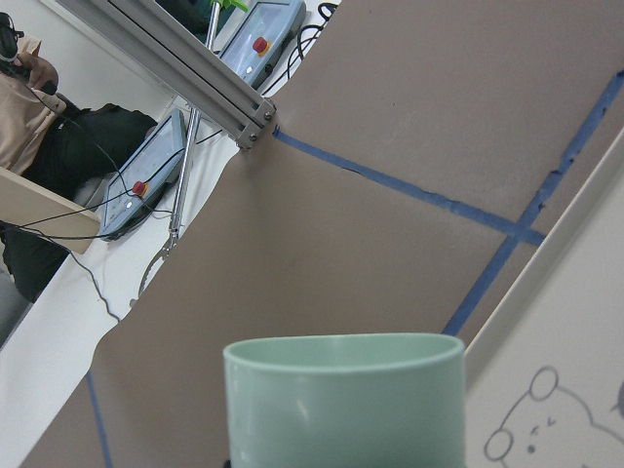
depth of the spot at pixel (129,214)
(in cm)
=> 98.3 cm
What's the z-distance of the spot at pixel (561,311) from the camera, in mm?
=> 265 mm
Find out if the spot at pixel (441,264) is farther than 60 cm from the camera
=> no
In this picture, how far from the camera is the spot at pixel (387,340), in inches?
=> 6.9 in
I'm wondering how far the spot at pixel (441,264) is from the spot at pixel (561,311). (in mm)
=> 90 mm
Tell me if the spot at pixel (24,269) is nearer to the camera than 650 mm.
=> no
